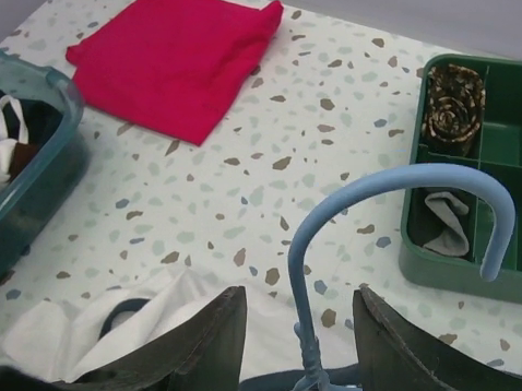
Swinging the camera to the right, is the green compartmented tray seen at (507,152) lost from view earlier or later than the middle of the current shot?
Later.

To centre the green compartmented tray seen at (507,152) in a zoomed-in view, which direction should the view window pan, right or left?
Right.

